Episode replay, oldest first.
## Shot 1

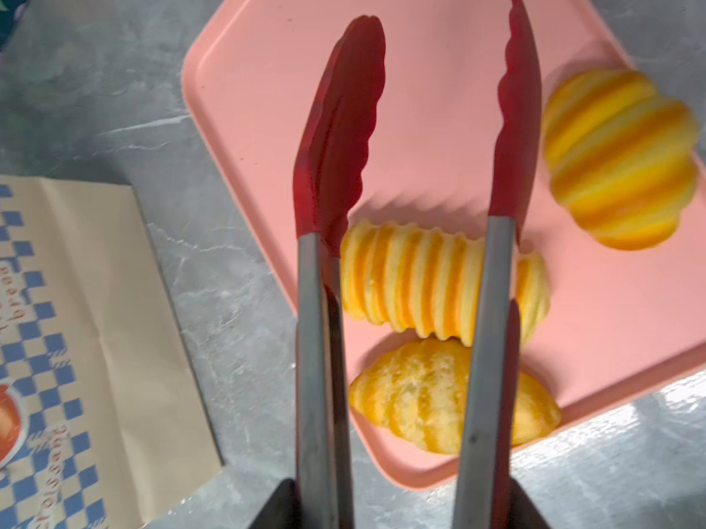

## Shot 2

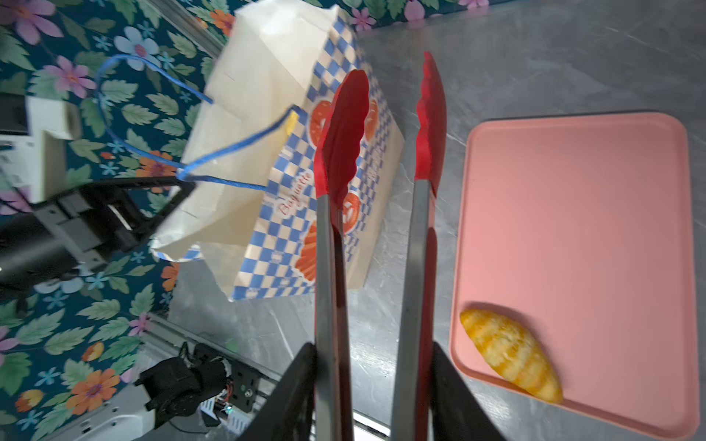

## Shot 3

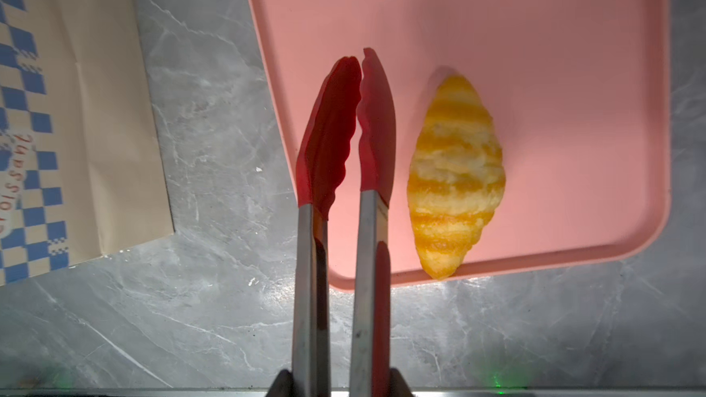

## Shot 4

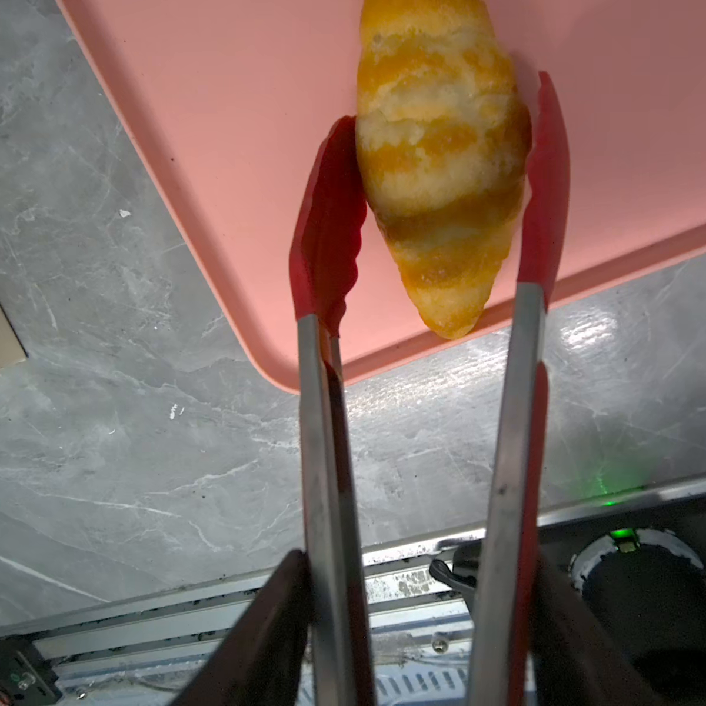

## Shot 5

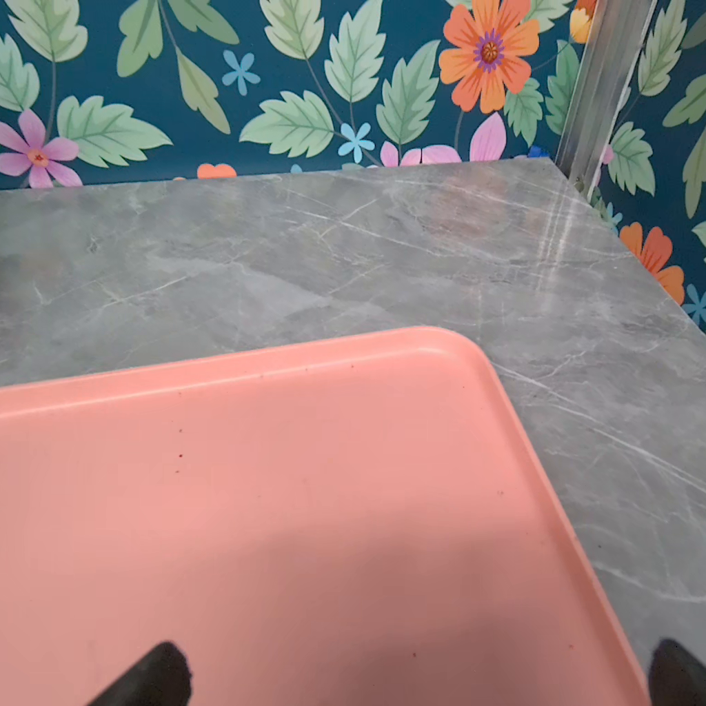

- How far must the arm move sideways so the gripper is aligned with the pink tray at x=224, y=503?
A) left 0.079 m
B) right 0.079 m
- A) left 0.079 m
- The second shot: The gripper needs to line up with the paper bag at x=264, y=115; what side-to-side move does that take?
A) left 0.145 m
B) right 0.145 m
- A) left 0.145 m
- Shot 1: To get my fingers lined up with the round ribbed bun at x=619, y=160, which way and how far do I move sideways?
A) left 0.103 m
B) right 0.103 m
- B) right 0.103 m
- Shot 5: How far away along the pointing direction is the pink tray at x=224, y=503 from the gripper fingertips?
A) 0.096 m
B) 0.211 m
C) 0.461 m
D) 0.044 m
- A) 0.096 m
